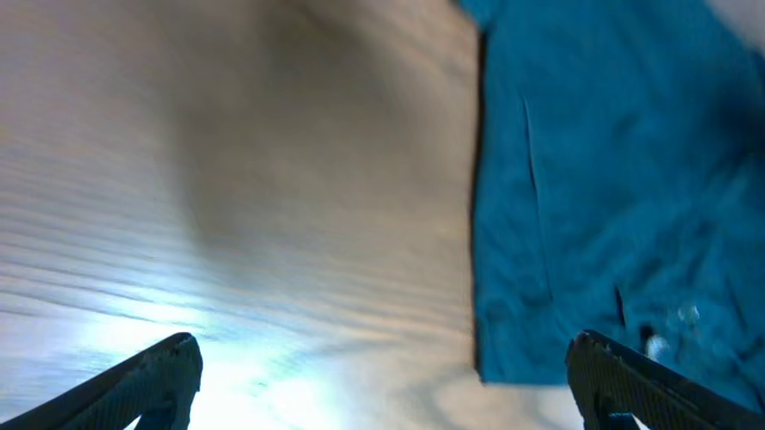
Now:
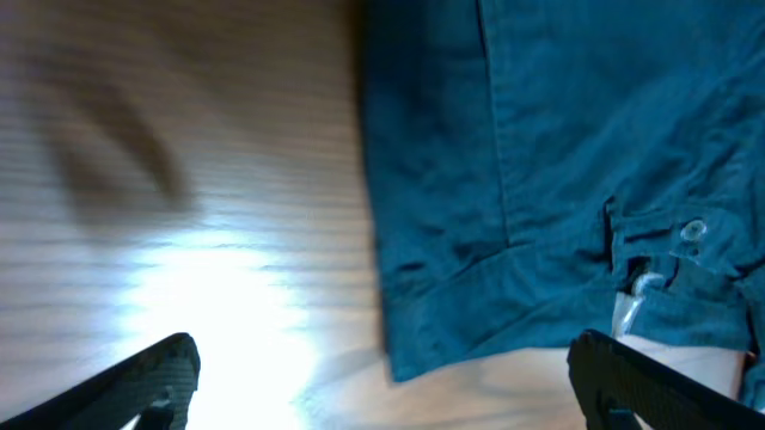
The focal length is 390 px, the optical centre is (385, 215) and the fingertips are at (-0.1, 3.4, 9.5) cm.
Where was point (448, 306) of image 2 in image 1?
[519, 333]
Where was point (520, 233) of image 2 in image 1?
[560, 294]
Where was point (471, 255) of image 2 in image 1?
[531, 303]
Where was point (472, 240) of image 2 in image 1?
[532, 294]
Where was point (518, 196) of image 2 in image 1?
[557, 269]
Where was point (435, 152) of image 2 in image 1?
[510, 237]
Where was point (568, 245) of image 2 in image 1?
[592, 307]
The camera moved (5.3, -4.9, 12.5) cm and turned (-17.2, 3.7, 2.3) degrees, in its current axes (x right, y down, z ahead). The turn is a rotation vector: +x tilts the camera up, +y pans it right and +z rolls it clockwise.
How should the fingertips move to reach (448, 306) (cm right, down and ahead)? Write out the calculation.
Same point in image 1: (519, 333)
Lens distortion: small
Without the rotation = (519, 333) rotated by (17.2, -3.7, -2.3) degrees = (489, 207)
Parallax in y = 207 - 306 = -99 px
Pixels from centre = 207 - 215 = -8 px
Depth = (focal length · move down - pixels from centre · move ahead) / parallax = (390 · (-4.9) - (-8) · 12.5) / (-99) = (-1911 - (-100)) / (-99) = -1811 / (-99) = 18.3 cm
Right of the camera = (x - centre x) · depth / focal length = (448 - 385) · 18.3 / 390 = 3.0 cm
Down from the camera = (y - centre y) · depth / focal length = (306 - 215) · 18.3 / 390 = 4.3 cm
Offset = (right, down, depth) - fingertips = (3.0, 4.3, 18.3) - (-0.1, 3.4, 9.5) = (3.1, 0.9, 8.8) cm
Between the fingers? no
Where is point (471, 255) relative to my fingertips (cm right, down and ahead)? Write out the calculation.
Same point in image 1: (531, 303)
Lens distortion: small
Without the rotation = (531, 303) rotated by (17.2, -3.7, -2.3) degrees = (501, 179)
Parallax in y = 179 - 255 = -76 px
Pixels from centre = 179 - 215 = -36 px
Depth = (focal length · move down - pixels from centre · move ahead) / parallax = (390 · (-4.9) - (-36) · 12.5) / (-76) = (-1911 - (-450)) / (-76) = -1461 / (-76) = 19.2 cm
Right of the camera = (x - centre x) · depth / focal length = (471 - 385) · 19.2 / 390 = 4.2 cm
Down from the camera = (y - centre y) · depth / focal length = (255 - 215) · 19.2 / 390 = 2.0 cm
Offset = (right, down, depth) - fingertips = (4.2, 2.0, 19.2) - (-0.1, 3.4, 9.5) = (4.3, -1.4, 9.7) cm
Between the fingers? no
